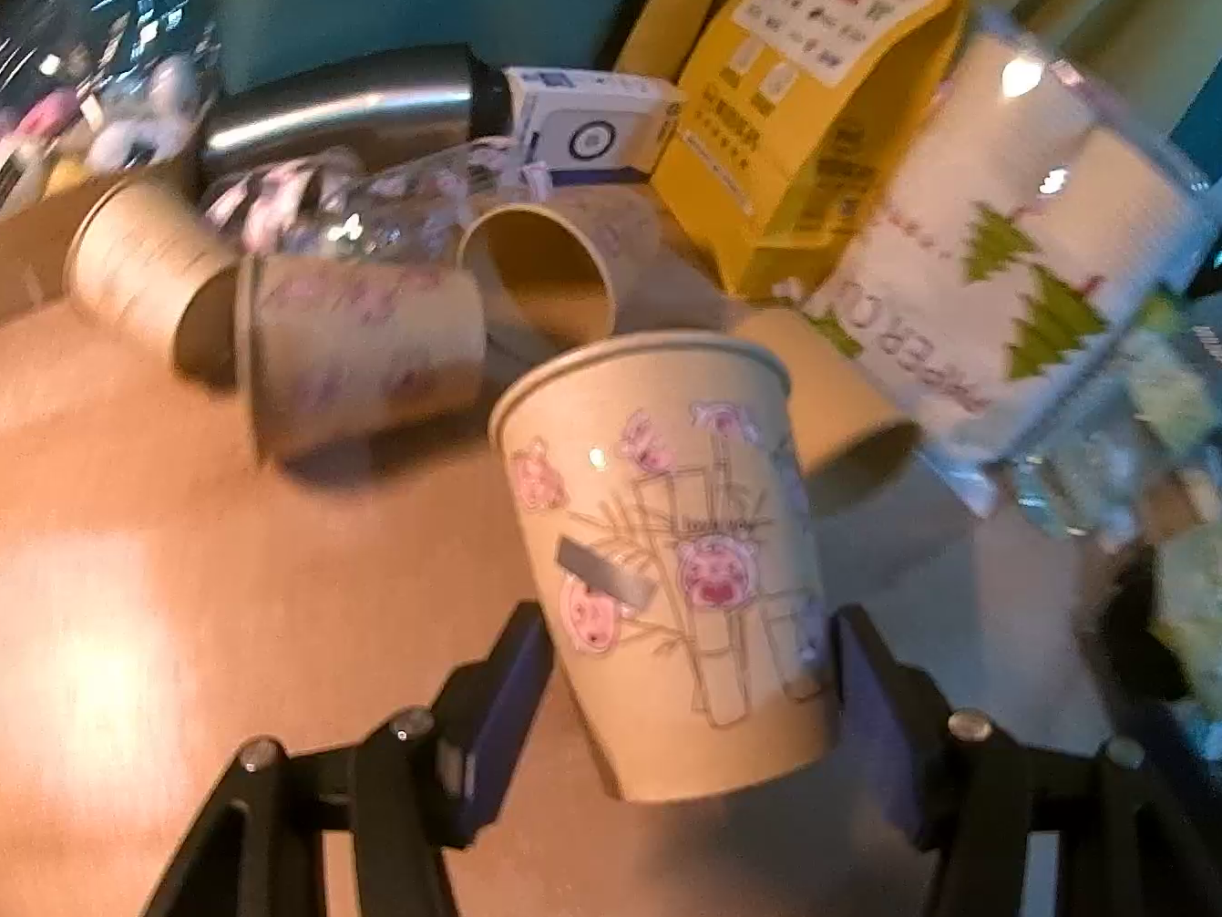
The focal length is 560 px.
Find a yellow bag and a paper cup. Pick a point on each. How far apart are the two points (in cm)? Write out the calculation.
Yellow bag: pixel (811, 62), depth ≈ 22.3 cm
Paper cup: pixel (670, 563), depth ≈ 9.5 cm
Offset in the image plane ≈ 23.6 cm
Depth offset = 22.3 − 9.5 = 12.8 cm
Distance = √(offset in the image plane² + depth offset²) = √(23.6² + 12.8²) = 26.8 cm
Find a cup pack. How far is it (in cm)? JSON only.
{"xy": [1011, 272], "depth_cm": 21.8}
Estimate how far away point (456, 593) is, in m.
0.171
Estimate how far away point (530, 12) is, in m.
0.238
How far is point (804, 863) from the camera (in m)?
0.161
